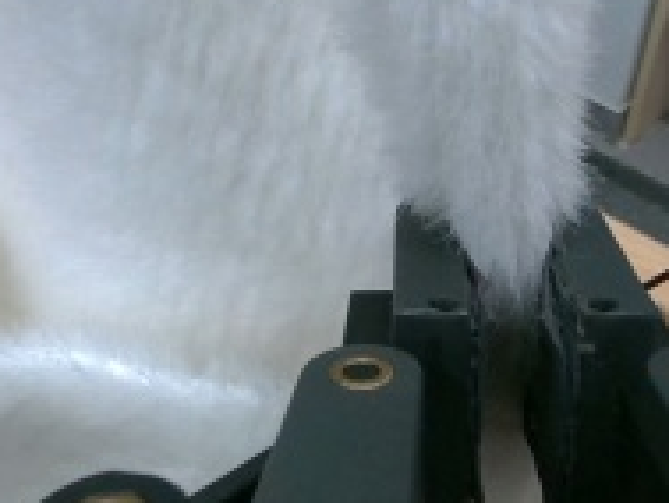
The photo places the spot at pixel 543,122 at a depth of 9.0 cm.
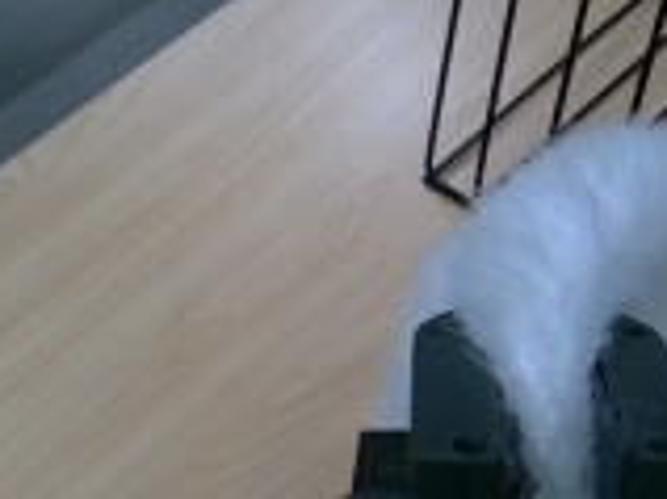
The photo places the spot at pixel 253,39 at a depth of 52.5 cm.
